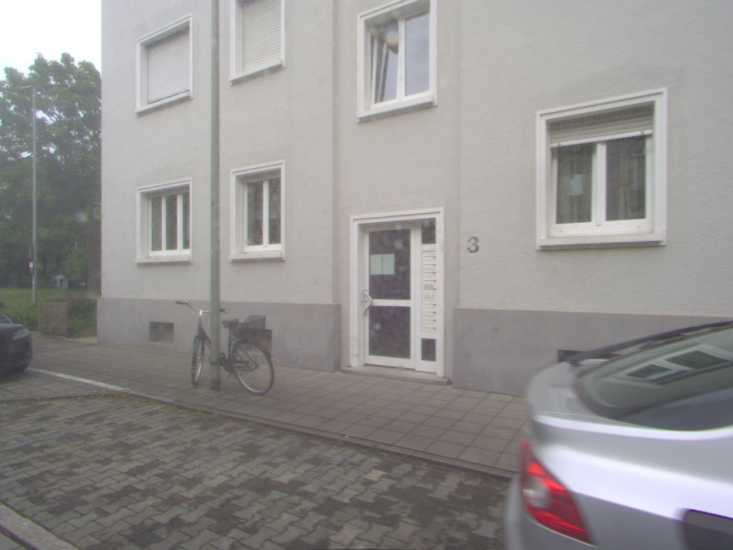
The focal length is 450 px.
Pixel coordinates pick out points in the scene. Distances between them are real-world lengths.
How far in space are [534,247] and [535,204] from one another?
1.62 ft

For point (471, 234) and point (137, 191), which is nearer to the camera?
point (471, 234)

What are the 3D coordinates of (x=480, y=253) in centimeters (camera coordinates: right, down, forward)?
(147, -27, 584)

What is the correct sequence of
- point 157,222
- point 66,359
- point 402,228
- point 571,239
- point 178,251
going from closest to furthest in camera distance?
point 571,239
point 402,228
point 66,359
point 178,251
point 157,222

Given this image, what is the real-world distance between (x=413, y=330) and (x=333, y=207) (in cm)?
222

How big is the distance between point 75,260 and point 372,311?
32805 mm

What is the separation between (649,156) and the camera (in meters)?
5.04

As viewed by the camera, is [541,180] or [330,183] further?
[330,183]

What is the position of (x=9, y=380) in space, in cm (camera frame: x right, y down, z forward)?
(-522, 148, 652)

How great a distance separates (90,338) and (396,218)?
893 centimetres

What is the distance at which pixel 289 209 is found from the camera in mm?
7497

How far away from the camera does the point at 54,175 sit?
2354cm

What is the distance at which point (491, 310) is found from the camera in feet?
18.7

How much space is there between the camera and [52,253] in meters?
41.8

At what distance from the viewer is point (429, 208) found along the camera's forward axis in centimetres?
632

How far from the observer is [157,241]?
994cm

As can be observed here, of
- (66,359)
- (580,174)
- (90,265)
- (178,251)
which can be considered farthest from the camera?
(90,265)

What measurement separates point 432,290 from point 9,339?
619 centimetres

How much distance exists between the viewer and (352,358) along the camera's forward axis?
22.8 feet

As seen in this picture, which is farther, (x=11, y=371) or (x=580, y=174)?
(x=11, y=371)

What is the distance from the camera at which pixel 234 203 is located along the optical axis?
8202 millimetres

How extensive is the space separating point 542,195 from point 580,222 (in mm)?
617

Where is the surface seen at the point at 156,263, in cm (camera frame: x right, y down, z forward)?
(-439, -22, 937)
